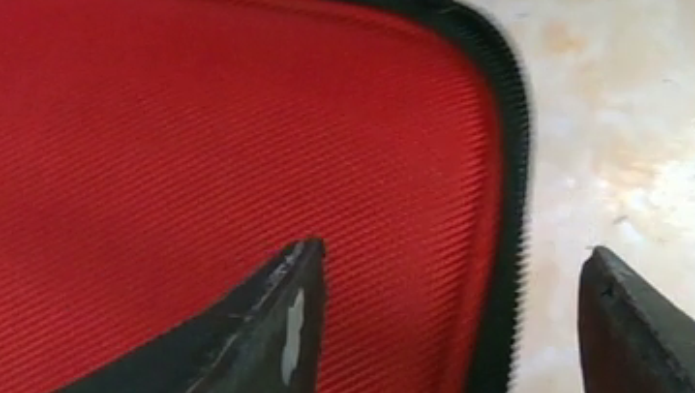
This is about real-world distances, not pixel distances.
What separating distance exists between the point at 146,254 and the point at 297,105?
0.141 ft

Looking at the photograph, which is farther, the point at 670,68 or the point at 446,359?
the point at 670,68

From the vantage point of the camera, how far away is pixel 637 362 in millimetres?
95

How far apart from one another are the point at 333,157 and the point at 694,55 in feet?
0.50

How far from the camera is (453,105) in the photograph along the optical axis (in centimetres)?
17.3

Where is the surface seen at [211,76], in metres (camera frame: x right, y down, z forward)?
(-0.029, -0.026, 0.185)

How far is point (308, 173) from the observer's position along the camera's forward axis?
0.17 meters

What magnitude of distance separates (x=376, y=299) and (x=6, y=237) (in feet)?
0.26

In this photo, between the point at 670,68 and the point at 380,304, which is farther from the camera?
the point at 670,68

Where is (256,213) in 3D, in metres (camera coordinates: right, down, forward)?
(-0.018, 0.003, 0.172)

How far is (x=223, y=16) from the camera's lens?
0.19 m

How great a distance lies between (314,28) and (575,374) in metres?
0.13

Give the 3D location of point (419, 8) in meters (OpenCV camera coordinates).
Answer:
(0.016, -0.042, 0.185)

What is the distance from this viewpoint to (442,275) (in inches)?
6.40

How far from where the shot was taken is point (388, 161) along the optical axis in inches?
6.72

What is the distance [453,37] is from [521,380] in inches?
4.43

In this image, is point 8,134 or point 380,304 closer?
point 380,304

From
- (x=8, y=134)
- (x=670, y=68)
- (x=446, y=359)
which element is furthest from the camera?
(x=670, y=68)

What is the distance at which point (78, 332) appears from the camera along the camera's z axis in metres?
0.17

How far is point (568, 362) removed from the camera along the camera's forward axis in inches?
9.54

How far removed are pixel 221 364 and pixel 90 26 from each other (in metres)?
0.13

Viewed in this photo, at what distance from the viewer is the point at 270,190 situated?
0.17 metres

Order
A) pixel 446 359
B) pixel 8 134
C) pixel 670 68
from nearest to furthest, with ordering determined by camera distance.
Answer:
1. pixel 446 359
2. pixel 8 134
3. pixel 670 68
